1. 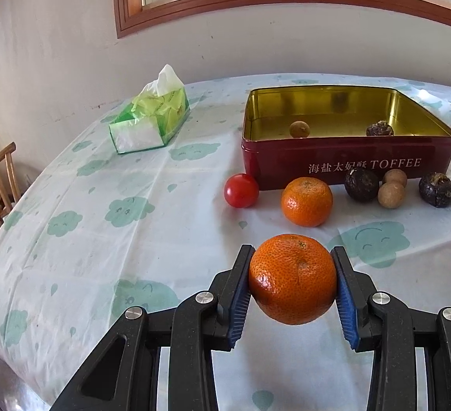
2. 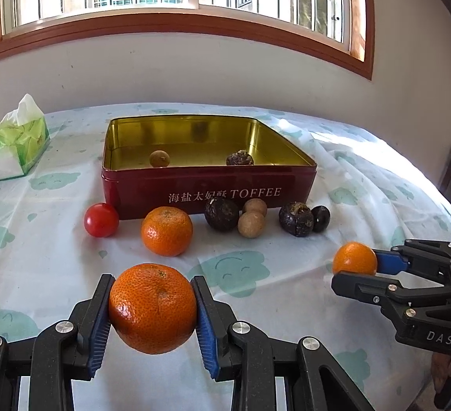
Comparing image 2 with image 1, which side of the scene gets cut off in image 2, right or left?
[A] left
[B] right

[A]

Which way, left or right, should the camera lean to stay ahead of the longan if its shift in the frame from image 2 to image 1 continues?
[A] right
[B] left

[A]

